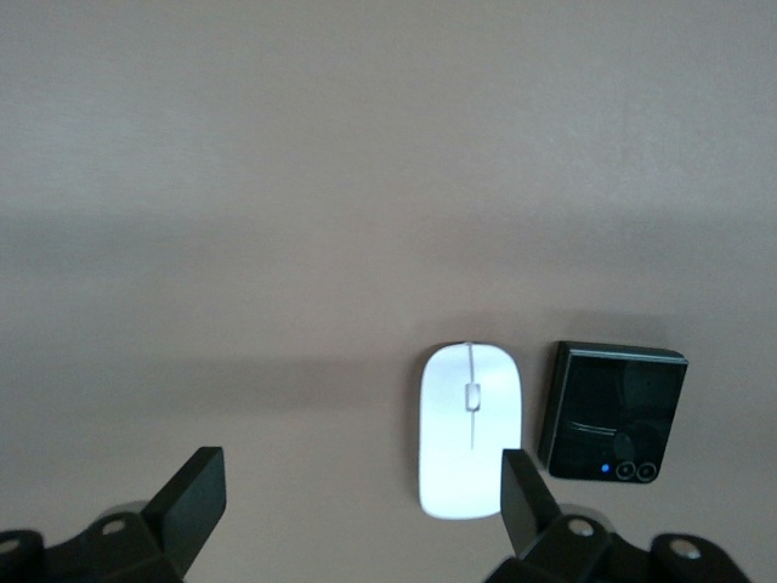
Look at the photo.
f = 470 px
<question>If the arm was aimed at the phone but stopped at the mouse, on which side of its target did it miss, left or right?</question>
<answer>left</answer>
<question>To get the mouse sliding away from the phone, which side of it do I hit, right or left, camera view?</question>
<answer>right</answer>
